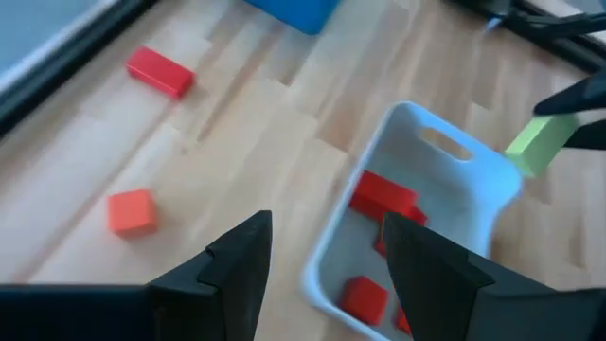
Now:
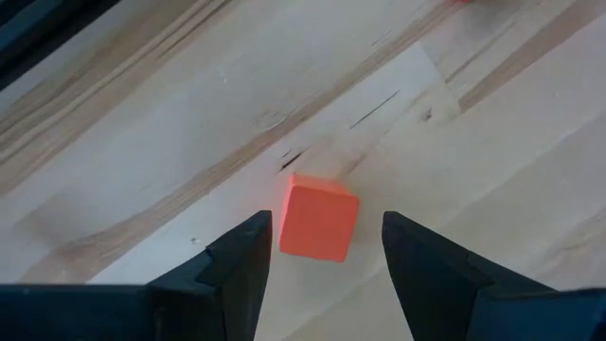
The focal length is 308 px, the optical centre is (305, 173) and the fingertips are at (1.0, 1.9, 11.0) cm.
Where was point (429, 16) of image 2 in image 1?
[163, 111]
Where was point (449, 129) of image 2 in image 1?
[198, 154]
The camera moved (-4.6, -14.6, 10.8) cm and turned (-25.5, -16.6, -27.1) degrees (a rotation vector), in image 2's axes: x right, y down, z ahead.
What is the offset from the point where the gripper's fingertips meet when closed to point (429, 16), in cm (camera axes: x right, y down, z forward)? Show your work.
Same point in image 1: (163, 111)
Lens distortion: small
Without the rotation = (163, 111) rotated by (25.5, 16.6, 27.1) degrees = (323, -94)
Disparity in y = -94 − 16 = -110 px
Pixels from centre = -94 − 173 = -267 px
Depth = (focal length × move down − pixels from centre × move ahead) / disparity = (308 × (-14.6) − (-267) × 10.8) / (-110) = (-4496.8 − (-2883.6)) / (-110) = -1613.2 / (-110) = 14.7 cm
Right of the camera = (x − centre x) × depth / focal length = (429 − 305) × 14.7 / 308 = 5.9 cm
Down from the camera = (y − centre y) × depth / focal length = (16 − 173) × 14.7 / 308 = -7.5 cm
From the fingertips = (right, down, depth) − fingertips = (5.9, -7.5, 14.7) − (1.0, 1.9, 11.0) = (4.9, -9.4, 3.7) cm
Is that point where the fingertips would close? no
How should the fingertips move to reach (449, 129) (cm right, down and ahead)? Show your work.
Same point in image 1: (198, 154)
Lens distortion: small
Without the rotation = (198, 154) rotated by (25.5, 16.6, 27.1) degrees = (337, -22)
Disparity in y = -22 − 129 = -151 px
Pixels from centre = -22 − 173 = -195 px
Depth = (focal length × move down − pixels from centre × move ahead) / disparity = (308 × (-14.6) − (-195) × 10.8) / (-151) = (-4496.8 − (-2106)) / (-151) = -2390.8 / (-151) = 15.8 cm
Right of the camera = (x − centre x) × depth / focal length = (449 − 305) × 15.8 / 308 = 7.4 cm
Down from the camera = (y − centre y) × depth / focal length = (129 − 173) × 15.8 / 308 = -2.3 cm
From the fingertips = (right, down, depth) − fingertips = (7.4, -2.3, 15.8) − (1.0, 1.9, 11.0) = (6.4, -4.2, 4.8) cm
Is that point where the fingertips would close? no
